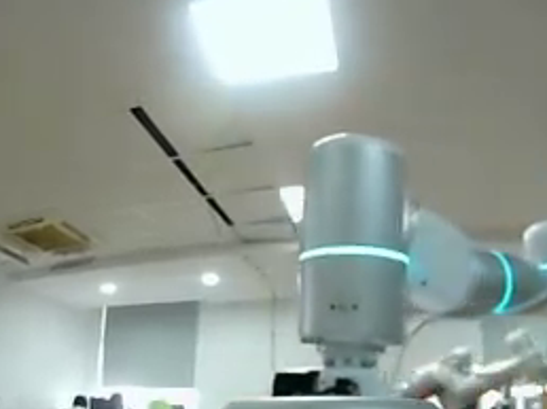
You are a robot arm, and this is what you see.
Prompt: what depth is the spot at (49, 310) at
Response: approx. 525 cm

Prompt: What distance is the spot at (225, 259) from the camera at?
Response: approx. 452 cm

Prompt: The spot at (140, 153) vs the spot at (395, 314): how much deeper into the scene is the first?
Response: approx. 264 cm

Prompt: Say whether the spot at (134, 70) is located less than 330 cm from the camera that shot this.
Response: yes

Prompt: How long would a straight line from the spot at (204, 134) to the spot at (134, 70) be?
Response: approx. 70 cm

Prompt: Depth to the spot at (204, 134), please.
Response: approx. 285 cm

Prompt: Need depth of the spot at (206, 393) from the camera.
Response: approx. 478 cm

